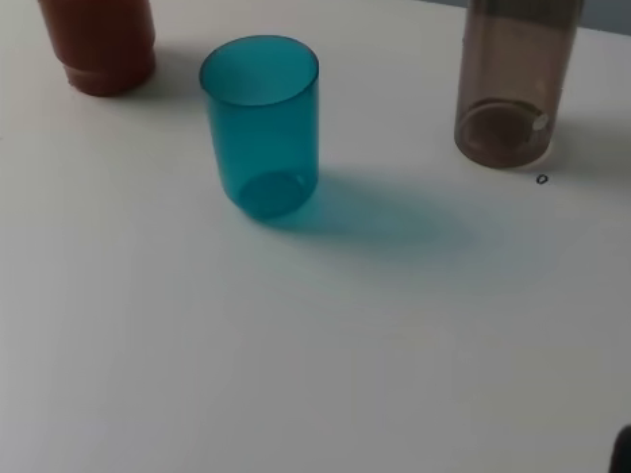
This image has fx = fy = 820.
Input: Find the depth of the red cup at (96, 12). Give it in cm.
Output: 48.6 cm
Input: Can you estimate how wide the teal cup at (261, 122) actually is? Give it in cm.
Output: 5.3 cm
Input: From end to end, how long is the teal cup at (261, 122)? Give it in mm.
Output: 95 mm
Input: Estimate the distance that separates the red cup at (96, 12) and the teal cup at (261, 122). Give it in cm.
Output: 16.3 cm
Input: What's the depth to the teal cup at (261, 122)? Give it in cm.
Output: 38.0 cm
